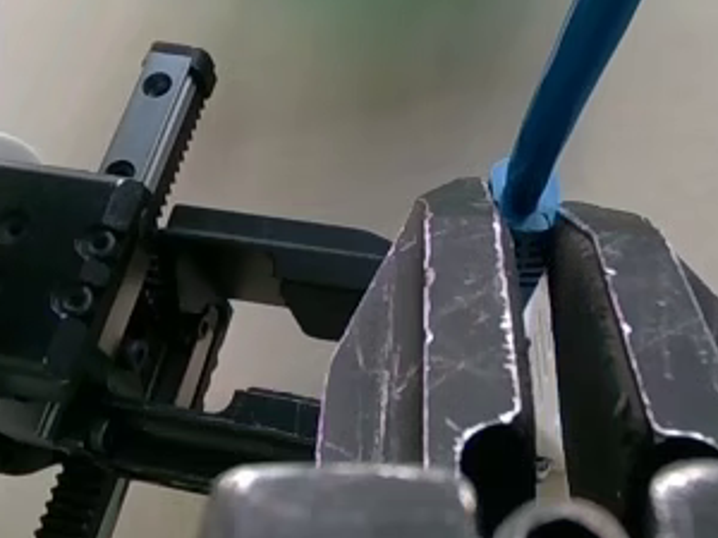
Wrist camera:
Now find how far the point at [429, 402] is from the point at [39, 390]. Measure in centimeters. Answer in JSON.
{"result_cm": 10.0}
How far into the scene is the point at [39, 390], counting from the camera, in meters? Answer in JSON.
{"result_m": 0.150}
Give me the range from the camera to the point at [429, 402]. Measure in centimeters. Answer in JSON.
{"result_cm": 6.6}
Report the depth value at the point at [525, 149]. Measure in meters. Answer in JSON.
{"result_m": 0.090}
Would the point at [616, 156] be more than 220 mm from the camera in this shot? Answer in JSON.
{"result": false}
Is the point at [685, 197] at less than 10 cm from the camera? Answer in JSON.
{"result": false}
